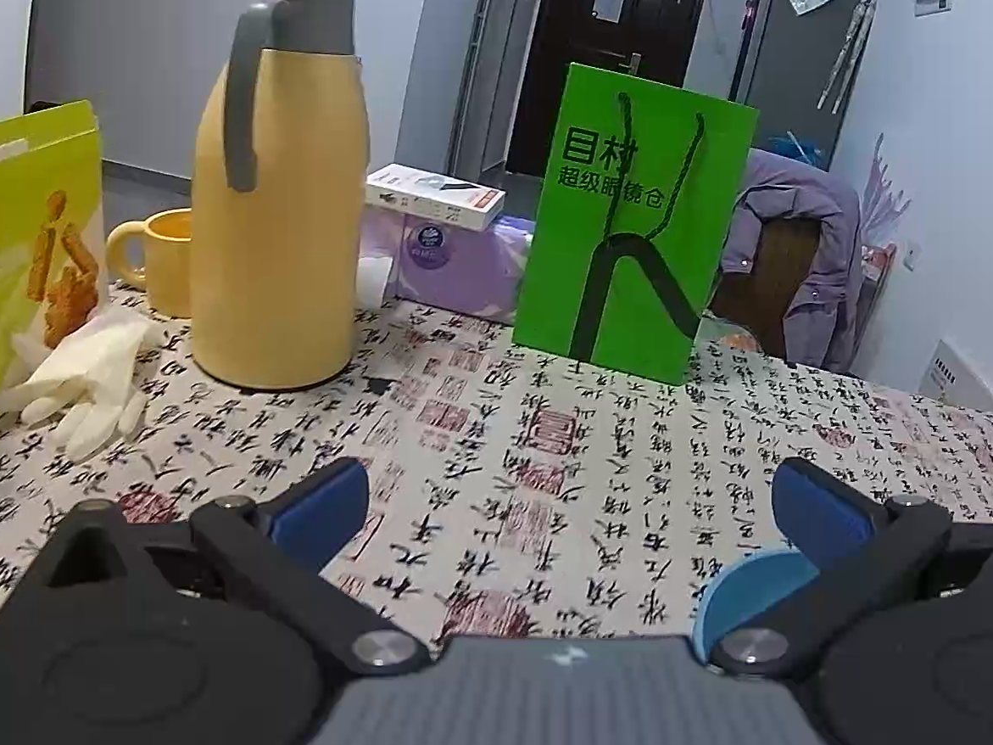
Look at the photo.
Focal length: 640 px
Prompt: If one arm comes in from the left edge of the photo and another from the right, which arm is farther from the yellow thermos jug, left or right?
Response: right

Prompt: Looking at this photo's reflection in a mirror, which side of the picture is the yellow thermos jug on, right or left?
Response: right

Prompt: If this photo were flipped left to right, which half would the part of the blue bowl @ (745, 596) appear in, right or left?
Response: left

